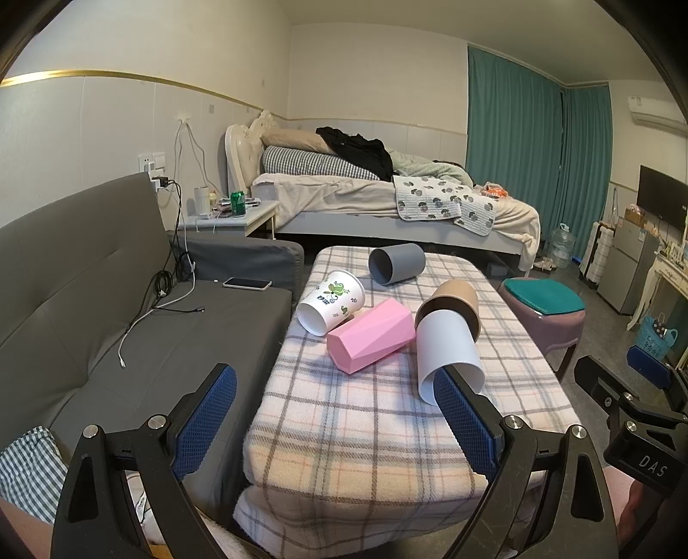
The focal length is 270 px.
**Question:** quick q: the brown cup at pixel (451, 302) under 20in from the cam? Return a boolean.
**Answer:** True

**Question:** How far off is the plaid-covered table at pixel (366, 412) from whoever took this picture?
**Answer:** Roughly 253mm.

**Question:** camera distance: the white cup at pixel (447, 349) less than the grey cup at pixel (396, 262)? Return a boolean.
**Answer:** True

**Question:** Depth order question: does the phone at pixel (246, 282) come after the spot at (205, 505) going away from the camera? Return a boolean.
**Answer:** True

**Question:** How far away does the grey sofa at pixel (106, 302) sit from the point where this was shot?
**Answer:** Roughly 548mm.

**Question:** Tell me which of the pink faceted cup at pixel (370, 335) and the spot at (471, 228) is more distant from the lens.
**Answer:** The spot at (471, 228).

